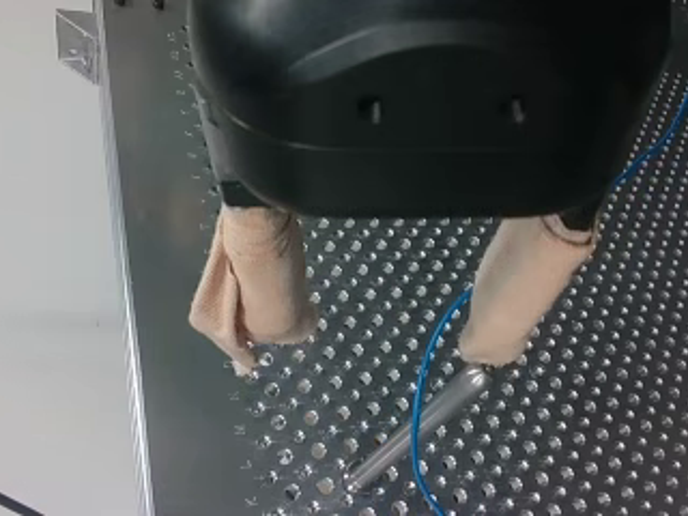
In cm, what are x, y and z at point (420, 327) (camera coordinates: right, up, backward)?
(5.3, -4.9, -45.1)

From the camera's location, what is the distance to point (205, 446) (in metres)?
0.36

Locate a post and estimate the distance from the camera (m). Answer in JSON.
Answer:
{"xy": [420, 424], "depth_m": 0.292}

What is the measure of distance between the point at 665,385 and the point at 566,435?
4.22 inches

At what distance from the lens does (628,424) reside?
455mm

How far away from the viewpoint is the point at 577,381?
46.6 centimetres

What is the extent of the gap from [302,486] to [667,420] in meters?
0.28

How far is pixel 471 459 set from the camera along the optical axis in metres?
0.41

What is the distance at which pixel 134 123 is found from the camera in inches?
18.64

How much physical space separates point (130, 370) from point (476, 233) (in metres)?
0.28

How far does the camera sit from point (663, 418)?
18.42 inches

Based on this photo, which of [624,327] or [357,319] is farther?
[624,327]

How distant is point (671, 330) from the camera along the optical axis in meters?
0.52

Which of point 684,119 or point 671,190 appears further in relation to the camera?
point 684,119

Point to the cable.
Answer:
(422, 377)

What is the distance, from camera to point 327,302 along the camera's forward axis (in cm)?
43.7

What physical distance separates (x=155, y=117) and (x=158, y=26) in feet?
0.33

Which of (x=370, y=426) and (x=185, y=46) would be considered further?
(x=185, y=46)

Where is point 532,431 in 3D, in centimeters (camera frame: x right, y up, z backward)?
(12.5, -11.5, -42.9)
